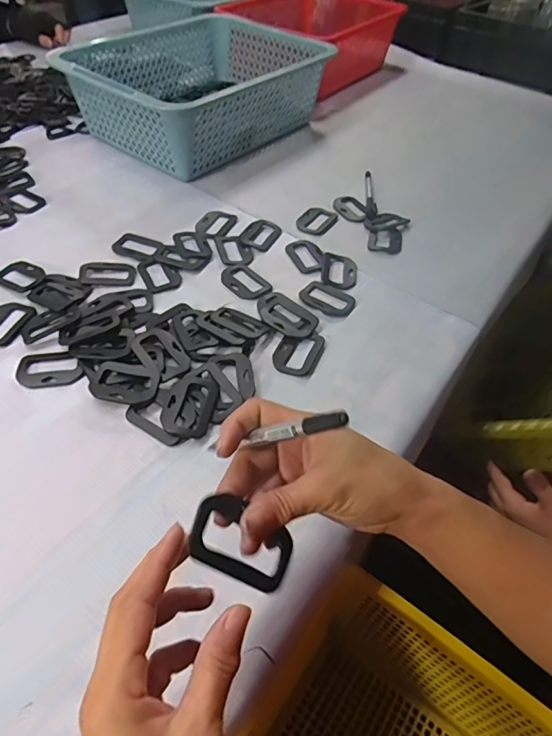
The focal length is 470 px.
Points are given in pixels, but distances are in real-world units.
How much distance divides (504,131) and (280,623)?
1067 mm

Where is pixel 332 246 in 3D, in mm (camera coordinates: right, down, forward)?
(72, -154, 602)

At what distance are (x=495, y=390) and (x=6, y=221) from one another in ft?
2.36

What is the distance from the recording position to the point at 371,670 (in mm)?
439

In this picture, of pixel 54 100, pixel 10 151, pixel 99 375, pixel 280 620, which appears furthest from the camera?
pixel 54 100

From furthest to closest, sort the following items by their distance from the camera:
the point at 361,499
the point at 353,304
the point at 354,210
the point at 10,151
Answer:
the point at 10,151
the point at 354,210
the point at 353,304
the point at 361,499

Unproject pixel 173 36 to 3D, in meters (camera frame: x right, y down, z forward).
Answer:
(-0.195, -0.631, 0.899)

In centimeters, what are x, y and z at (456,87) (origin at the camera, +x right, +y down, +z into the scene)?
(38.6, -59.8, 100.9)

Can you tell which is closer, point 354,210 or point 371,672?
point 371,672

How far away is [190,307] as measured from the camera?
51.2 centimetres

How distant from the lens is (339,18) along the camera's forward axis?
107.6 centimetres

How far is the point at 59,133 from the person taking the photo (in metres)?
0.78

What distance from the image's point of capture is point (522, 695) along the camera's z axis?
1.153 feet

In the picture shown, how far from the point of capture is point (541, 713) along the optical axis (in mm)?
346

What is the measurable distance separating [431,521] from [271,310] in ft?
0.98

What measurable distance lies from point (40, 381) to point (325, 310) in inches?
11.77

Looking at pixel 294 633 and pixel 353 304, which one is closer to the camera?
pixel 294 633

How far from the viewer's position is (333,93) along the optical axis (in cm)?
114.1

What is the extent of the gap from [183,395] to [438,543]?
243 mm

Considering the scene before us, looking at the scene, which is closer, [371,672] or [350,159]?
[371,672]

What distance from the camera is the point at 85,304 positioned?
50.8 cm

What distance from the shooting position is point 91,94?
680mm

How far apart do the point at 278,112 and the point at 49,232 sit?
1.345ft
